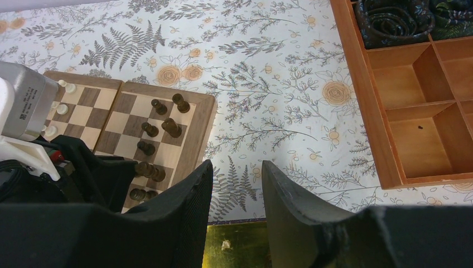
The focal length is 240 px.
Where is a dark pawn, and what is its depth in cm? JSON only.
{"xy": [146, 147], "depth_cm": 30.9}
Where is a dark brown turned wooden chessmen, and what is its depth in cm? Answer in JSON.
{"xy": [178, 99], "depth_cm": 31.1}
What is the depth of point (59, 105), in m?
0.358
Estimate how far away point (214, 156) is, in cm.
34.0
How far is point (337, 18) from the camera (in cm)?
38.3
